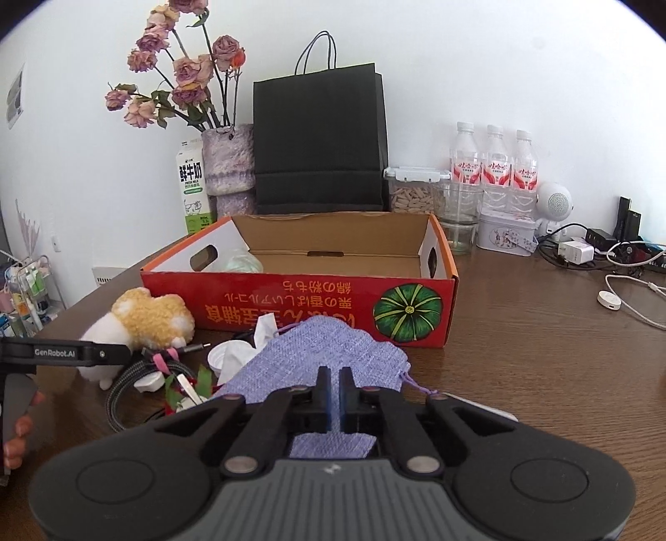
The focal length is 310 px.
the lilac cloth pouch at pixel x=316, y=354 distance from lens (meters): 0.191
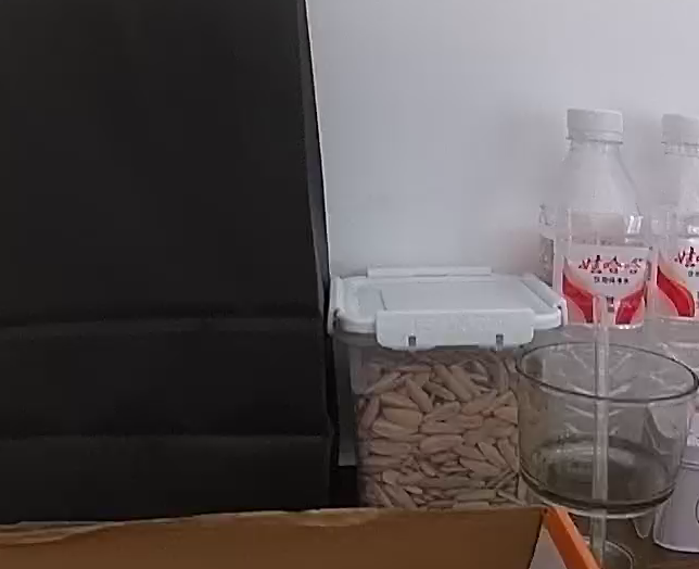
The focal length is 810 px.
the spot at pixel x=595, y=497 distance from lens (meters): 0.337
